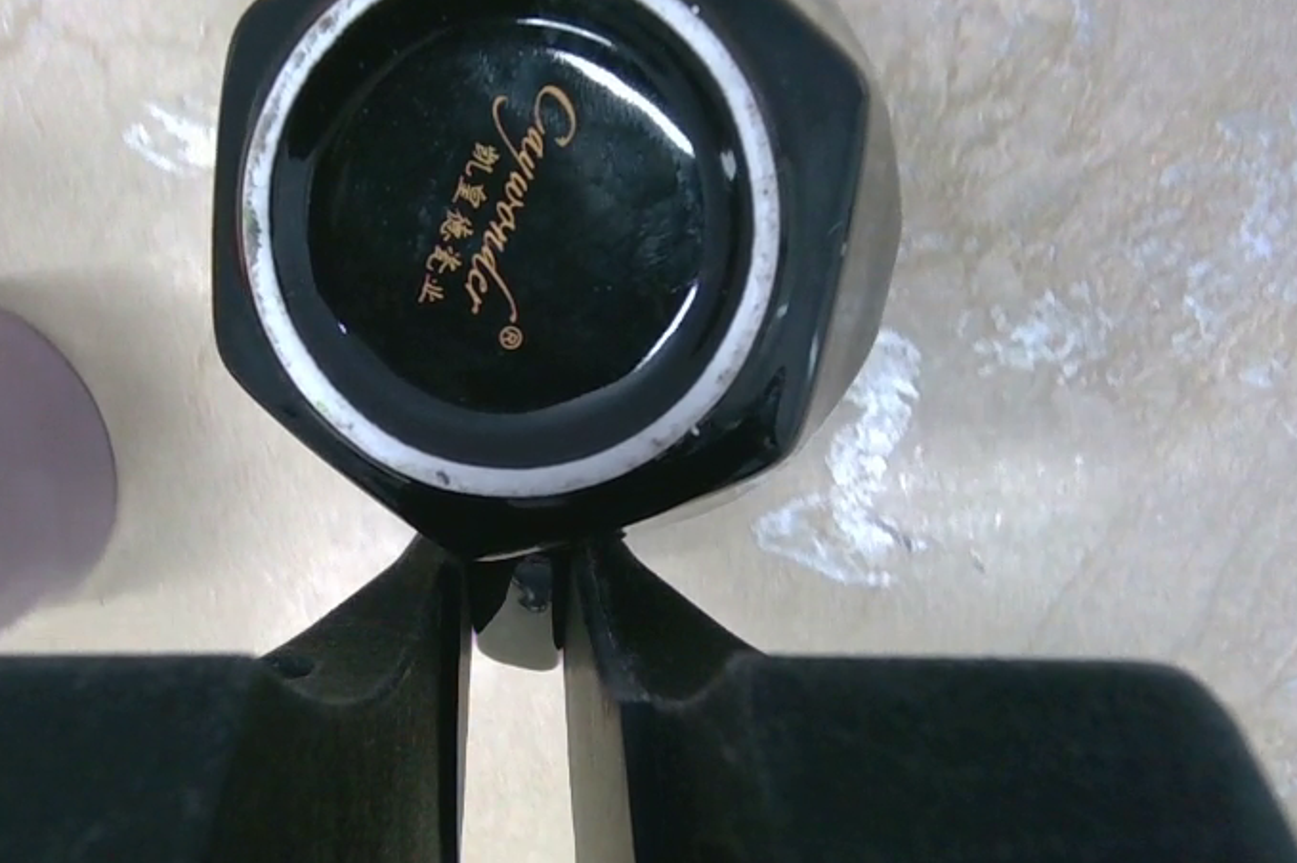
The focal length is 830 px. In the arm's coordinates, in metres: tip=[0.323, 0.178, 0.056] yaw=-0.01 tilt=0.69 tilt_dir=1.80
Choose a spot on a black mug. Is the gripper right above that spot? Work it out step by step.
Black mug: pixel (524, 239)
Where the gripper would land: (559, 446)
Offset right in the picture ~ 0.012 m (measured parallel to the ground, though from here the point appears left of the landing spot)
Offset up in the picture ~ 0.048 m
Picture right, in the arm's axes = (cos(yaw), sin(yaw)) = (cos(-0.01), sin(-0.01)) = (1.000, -0.010)
Picture up, in the arm's axes = (-sin(yaw), cos(yaw)) = (0.010, 1.000)
Move = offset right * picture right + offset up * picture up = 0.012 * (1.000, -0.010) + 0.048 * (0.010, 1.000) = (0.012, 0.048) m
New position = tip + move = (0.323, 0.178) + (0.012, 0.048) = (0.335, 0.226) m
Distance to move = sqrt(0.012**2 + 0.048**2) = 0.049 m
Lined up (within 0.02 m)? 0.049 >= 0.02, so no
